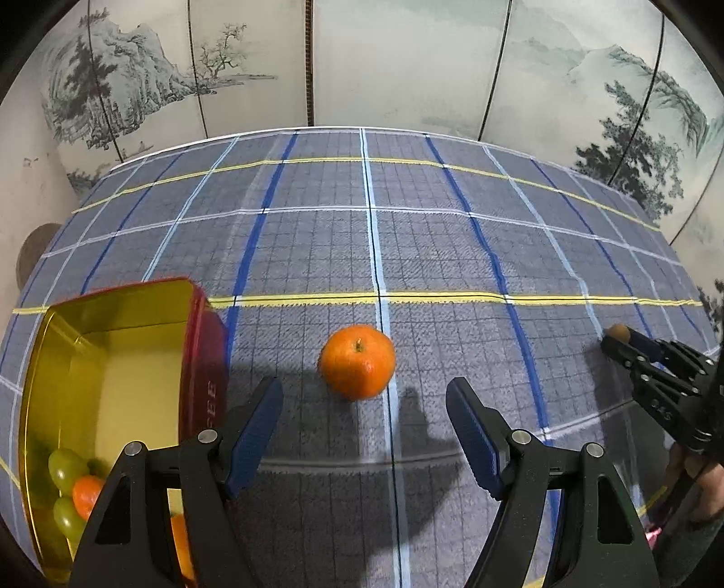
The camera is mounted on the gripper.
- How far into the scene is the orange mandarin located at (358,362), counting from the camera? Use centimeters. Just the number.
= 13.6
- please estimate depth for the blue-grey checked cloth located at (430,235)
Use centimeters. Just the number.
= 23.8
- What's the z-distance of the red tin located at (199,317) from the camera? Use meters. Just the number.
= 0.130
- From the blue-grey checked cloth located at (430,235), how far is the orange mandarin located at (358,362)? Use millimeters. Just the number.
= 150
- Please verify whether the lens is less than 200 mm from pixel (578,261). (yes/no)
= No
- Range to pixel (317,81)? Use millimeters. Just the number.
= 540
